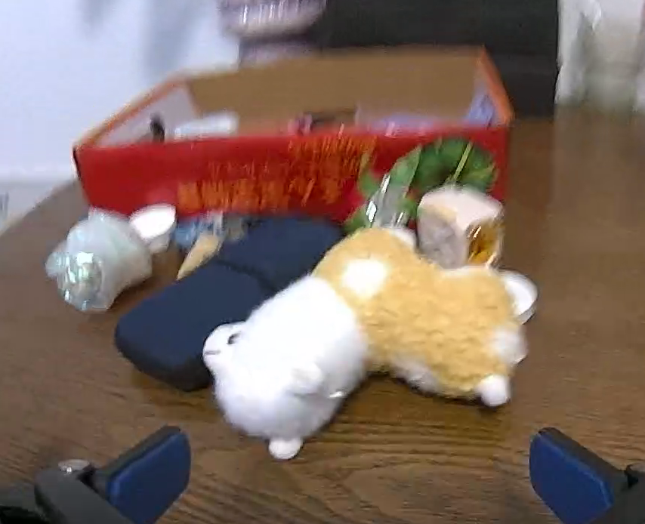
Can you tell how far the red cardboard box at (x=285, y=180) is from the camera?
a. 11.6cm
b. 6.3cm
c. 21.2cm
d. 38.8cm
d. 38.8cm

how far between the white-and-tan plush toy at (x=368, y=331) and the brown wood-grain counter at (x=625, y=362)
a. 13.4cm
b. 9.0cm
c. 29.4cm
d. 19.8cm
a. 13.4cm

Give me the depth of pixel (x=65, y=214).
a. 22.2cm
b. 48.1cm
b. 48.1cm

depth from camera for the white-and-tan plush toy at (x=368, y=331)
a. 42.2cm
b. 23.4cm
b. 23.4cm

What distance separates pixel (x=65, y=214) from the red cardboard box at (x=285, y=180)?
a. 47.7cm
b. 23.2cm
b. 23.2cm

